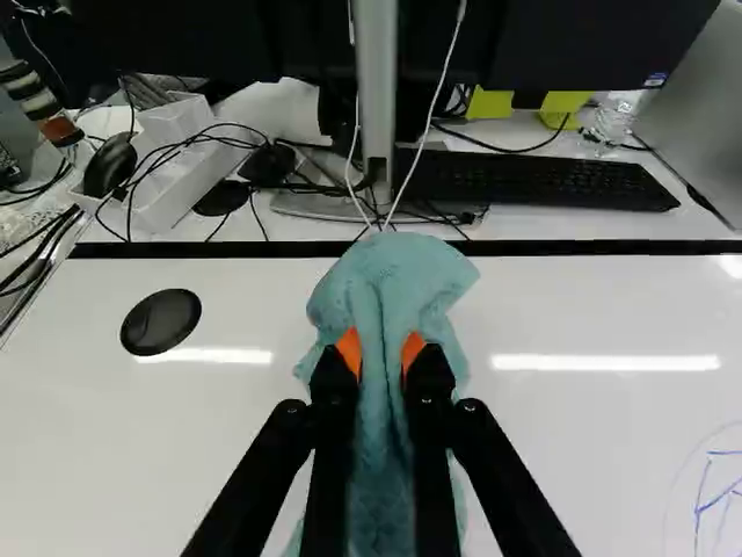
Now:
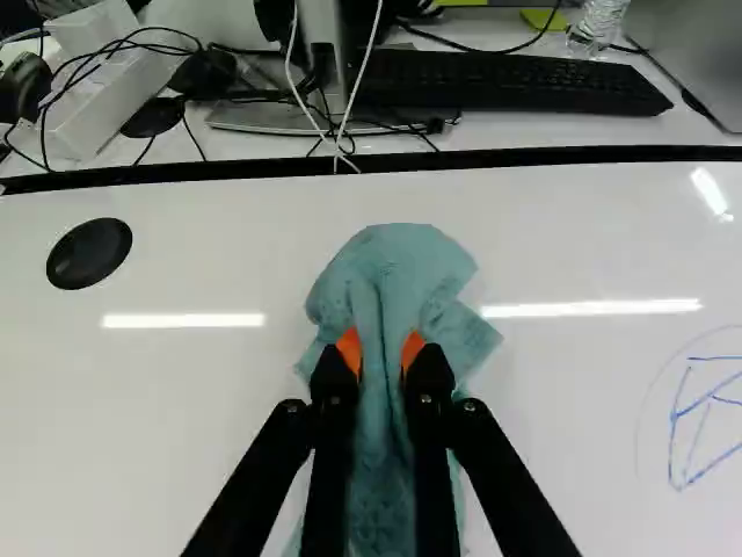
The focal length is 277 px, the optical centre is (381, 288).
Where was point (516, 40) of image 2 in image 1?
[534, 139]
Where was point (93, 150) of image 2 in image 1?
[168, 225]
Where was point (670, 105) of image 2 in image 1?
[676, 202]
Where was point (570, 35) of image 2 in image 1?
[584, 135]
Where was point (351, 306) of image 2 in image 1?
moved
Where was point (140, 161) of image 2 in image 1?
[211, 239]
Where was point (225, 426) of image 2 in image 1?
hidden
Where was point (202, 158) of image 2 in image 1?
[265, 238]
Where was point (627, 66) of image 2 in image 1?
[636, 165]
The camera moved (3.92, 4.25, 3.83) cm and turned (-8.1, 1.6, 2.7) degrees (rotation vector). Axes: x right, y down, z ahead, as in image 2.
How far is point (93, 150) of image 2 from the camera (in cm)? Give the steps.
Match in image 1: (168, 225)
Lens distortion: too large to triangulate
Depth ≈ 34.1 cm
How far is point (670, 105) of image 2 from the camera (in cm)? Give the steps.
Match in image 1: (676, 202)
Lens distortion: too large to triangulate
Depth ≈ 36.3 cm
